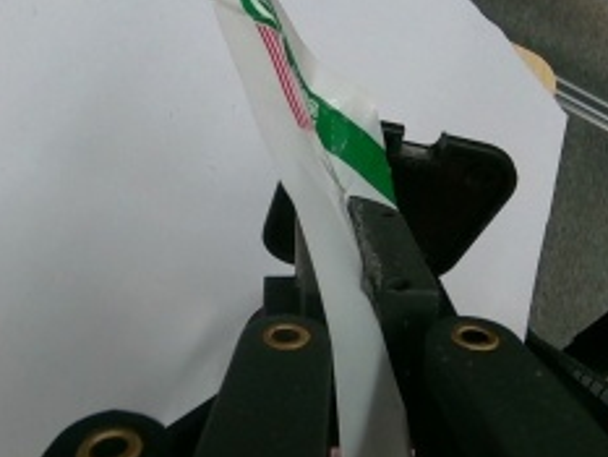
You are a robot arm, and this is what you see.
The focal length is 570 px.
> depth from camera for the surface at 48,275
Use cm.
The depth is 28 cm.
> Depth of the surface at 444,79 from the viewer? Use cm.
39 cm from the camera.
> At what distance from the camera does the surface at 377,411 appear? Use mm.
I'd say 78 mm.
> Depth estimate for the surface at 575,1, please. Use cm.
140 cm, roughly.
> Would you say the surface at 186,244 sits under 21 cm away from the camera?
No
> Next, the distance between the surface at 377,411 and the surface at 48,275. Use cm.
approx 25 cm
